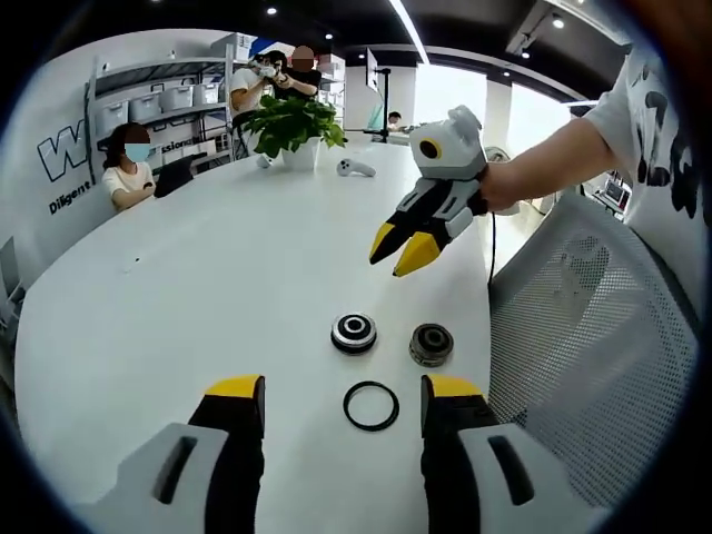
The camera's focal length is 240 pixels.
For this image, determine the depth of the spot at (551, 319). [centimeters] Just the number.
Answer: 18.6
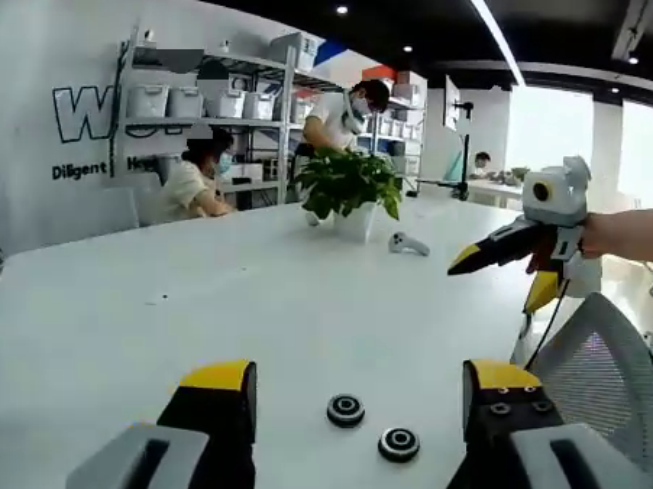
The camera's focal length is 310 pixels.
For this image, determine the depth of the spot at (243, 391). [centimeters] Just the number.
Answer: 9.0
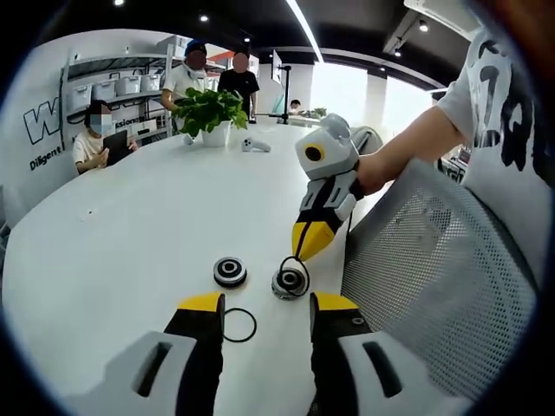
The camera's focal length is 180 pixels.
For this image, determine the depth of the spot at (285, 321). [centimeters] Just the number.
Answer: 18.5
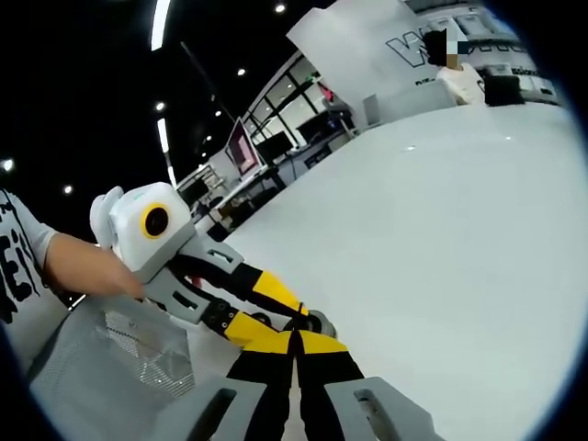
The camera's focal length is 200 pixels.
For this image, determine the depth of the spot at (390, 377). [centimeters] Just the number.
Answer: 8.4
